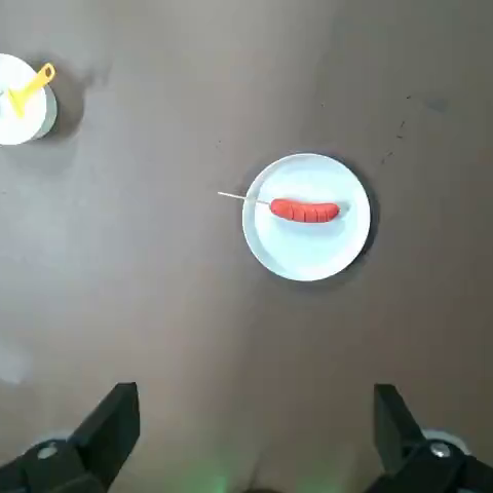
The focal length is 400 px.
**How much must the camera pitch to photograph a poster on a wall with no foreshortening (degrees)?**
around 78°

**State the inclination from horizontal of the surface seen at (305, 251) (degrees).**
around 1°

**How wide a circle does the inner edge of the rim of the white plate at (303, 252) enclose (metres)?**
around 0.17 m

